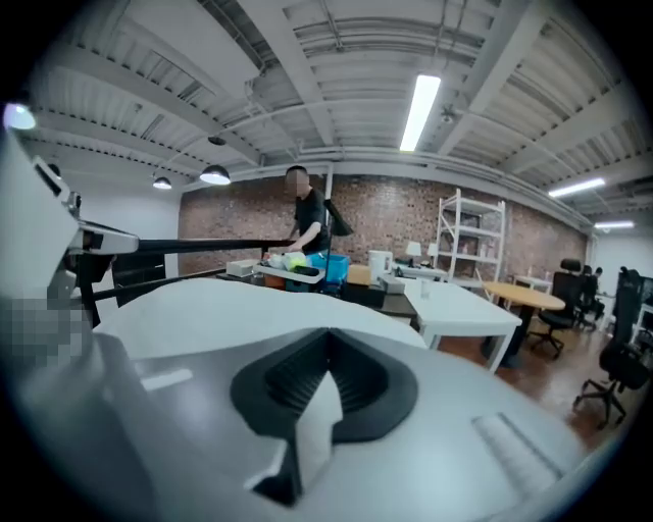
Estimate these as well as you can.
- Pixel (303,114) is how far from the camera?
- 190.9 cm.
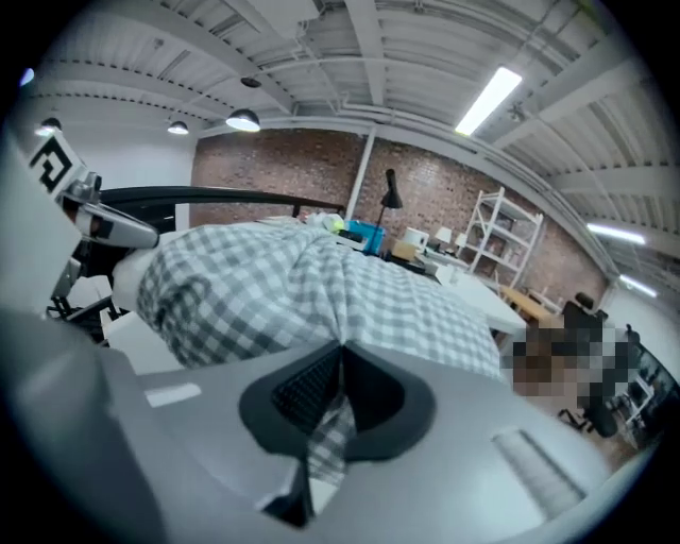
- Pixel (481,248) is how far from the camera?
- 189.2 cm.
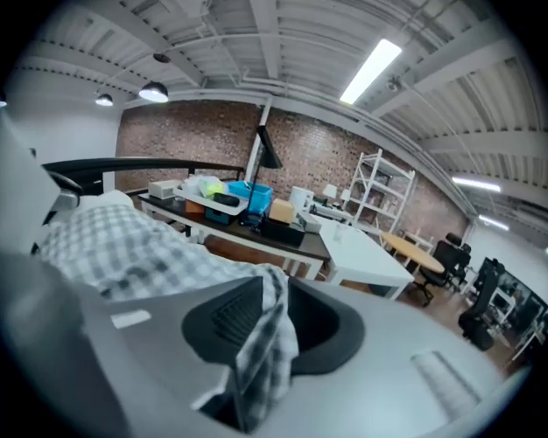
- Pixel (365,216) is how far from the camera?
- 271.6 cm.
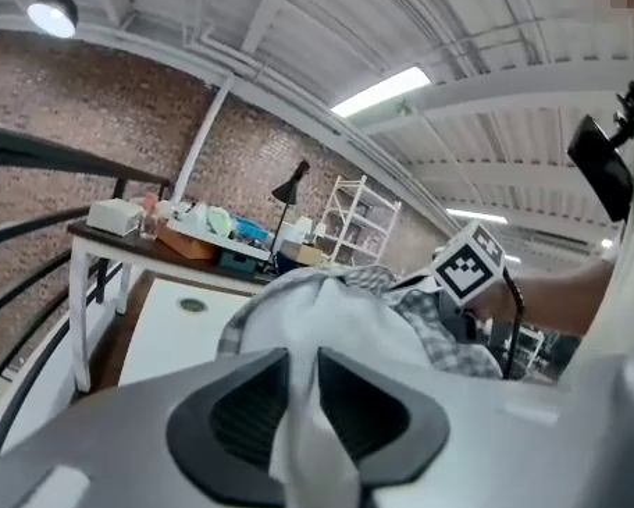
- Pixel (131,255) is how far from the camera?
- 53.3 cm.
